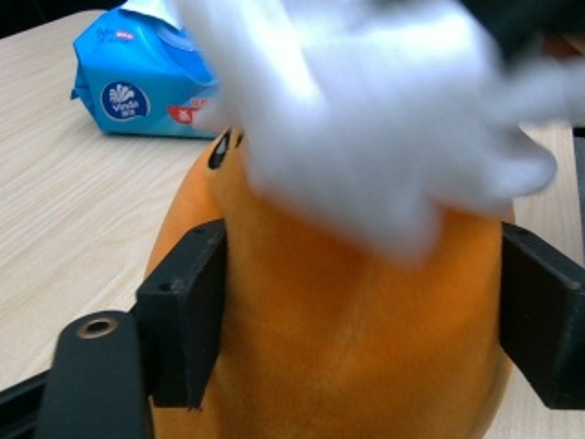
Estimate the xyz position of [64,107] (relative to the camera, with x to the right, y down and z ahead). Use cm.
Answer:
(-19.3, -9.6, 35.1)

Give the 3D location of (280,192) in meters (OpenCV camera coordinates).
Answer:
(-0.002, -0.005, 0.073)

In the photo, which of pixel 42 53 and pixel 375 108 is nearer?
pixel 375 108

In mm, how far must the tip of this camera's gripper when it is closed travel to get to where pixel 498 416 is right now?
103

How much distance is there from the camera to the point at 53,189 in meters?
0.269

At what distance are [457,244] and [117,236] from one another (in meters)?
0.207

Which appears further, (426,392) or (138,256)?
(138,256)

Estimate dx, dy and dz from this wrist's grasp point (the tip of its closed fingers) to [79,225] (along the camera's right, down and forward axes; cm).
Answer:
(-14.3, -0.4, 13.0)

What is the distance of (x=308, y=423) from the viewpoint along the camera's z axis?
7.5cm

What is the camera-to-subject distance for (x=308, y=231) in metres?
0.076

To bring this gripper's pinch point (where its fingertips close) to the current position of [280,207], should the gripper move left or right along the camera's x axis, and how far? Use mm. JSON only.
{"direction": "left", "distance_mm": 20}

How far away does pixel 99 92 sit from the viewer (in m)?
0.285

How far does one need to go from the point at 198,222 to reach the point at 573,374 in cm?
8.2

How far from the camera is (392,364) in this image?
72 millimetres

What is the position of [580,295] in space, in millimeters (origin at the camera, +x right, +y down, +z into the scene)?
(48, 13, 63)

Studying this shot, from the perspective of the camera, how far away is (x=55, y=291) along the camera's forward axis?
208 millimetres

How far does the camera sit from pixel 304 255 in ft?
0.250

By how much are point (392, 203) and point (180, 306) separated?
39 mm

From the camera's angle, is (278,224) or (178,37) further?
(178,37)

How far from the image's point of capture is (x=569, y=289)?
0.065 m

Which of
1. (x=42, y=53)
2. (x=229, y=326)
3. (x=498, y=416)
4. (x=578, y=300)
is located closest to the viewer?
(x=578, y=300)

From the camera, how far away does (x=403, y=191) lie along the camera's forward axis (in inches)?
2.69

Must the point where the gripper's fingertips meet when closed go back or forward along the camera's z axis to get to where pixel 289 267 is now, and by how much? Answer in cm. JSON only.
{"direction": "back", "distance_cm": 3.5}

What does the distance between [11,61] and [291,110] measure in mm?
489

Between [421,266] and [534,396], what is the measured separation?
129mm

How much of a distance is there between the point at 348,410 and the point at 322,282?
24mm

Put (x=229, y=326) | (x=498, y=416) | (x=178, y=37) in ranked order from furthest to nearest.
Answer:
(x=178, y=37) → (x=498, y=416) → (x=229, y=326)
